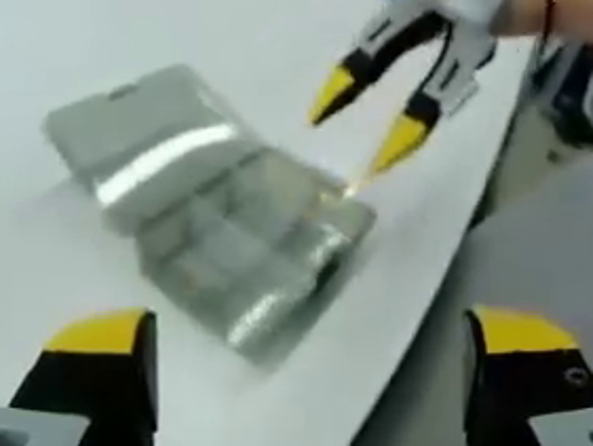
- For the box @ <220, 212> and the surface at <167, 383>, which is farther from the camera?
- The box @ <220, 212>
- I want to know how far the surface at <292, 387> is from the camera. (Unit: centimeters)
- 30.0 centimeters
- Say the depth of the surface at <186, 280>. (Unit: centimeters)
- 31.6 centimeters
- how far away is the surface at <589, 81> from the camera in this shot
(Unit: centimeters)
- 209.8 centimeters
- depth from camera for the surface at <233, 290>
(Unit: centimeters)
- 30.8 centimeters
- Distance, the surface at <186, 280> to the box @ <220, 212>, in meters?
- 0.056 meters
